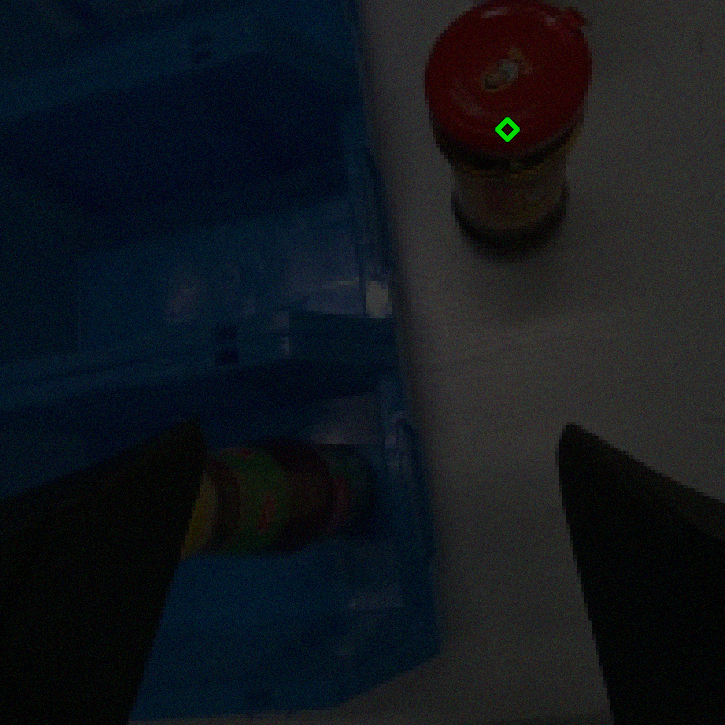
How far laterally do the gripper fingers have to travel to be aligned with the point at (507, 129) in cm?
right: 4.5 cm
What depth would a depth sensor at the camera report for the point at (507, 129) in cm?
22.8 cm
